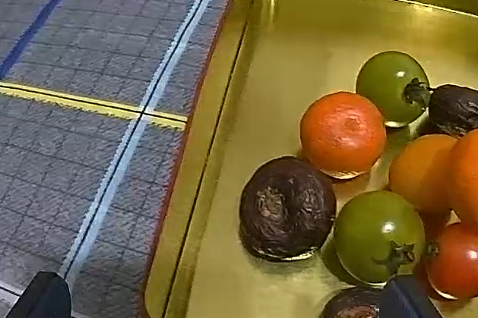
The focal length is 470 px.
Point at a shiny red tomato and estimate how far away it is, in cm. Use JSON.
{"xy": [463, 263], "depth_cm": 15.8}
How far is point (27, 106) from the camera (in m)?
0.246
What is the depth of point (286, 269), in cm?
18.8
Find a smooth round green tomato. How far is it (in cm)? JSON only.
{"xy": [379, 229], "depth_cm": 16.2}
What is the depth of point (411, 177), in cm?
18.2
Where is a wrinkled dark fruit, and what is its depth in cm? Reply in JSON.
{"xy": [286, 206], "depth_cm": 17.7}
